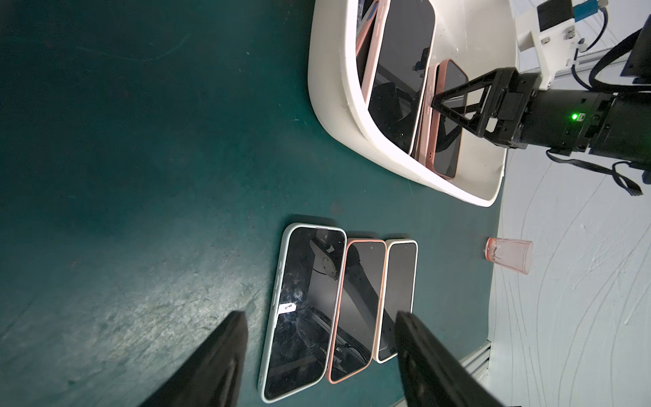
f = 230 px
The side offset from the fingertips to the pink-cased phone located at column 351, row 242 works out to 3.2 cm to the right.
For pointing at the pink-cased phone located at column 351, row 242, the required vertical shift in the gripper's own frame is down.
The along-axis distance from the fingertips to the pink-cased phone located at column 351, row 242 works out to 13.9 cm.
